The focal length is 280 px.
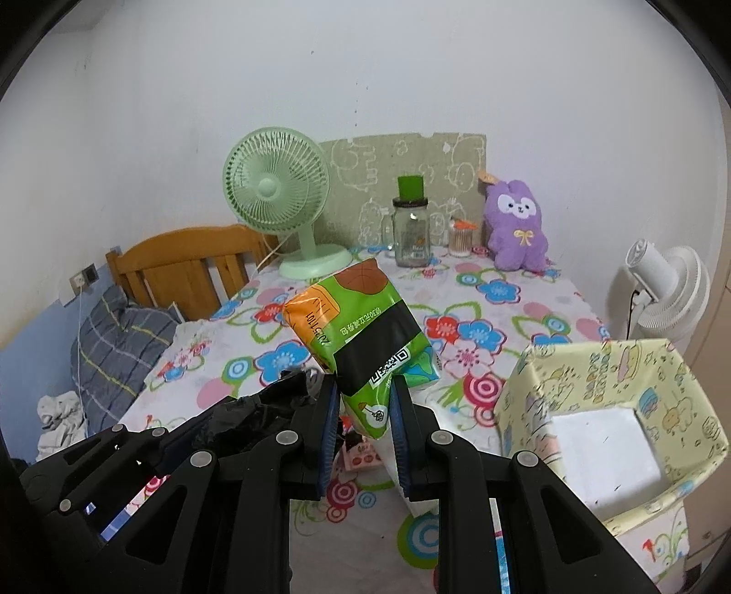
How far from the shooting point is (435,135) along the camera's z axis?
545 mm

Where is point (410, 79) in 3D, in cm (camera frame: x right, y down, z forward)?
(10.8, -53.9, 47.7)

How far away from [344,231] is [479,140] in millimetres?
423

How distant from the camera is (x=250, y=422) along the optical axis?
104 mm

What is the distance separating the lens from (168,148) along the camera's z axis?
2.110ft

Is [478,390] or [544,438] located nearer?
[544,438]

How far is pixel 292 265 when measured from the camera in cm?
62.0

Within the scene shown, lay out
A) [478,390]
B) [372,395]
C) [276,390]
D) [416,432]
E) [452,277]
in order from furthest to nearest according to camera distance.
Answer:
[452,277], [478,390], [276,390], [372,395], [416,432]

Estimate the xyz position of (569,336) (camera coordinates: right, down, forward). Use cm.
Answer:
(30.7, 3.4, 33.7)

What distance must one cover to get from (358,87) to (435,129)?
0.690ft

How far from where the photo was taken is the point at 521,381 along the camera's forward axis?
187 mm

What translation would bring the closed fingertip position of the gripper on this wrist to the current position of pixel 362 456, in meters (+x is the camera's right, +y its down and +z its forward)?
(-0.002, 0.094, 0.105)

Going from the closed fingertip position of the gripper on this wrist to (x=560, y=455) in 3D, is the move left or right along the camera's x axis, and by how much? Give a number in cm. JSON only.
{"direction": "right", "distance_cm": 11.0}

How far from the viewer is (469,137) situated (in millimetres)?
529

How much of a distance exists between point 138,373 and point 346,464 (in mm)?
846

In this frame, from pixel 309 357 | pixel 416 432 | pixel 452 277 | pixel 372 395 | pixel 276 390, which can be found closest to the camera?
pixel 416 432

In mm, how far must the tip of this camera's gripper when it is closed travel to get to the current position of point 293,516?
166

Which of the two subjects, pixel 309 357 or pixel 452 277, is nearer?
pixel 309 357

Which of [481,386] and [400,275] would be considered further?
[400,275]

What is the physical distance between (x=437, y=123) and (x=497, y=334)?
49.7cm

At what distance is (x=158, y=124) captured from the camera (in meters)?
0.592

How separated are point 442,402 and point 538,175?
0.607 m

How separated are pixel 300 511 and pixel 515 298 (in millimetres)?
446

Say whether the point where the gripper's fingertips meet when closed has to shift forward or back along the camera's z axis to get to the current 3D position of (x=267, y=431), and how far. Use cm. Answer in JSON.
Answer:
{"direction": "back", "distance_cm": 2.4}

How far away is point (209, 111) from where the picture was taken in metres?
0.571

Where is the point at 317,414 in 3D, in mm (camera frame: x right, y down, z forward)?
(-16, 34, 91)

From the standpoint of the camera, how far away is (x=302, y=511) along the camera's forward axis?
19.7cm
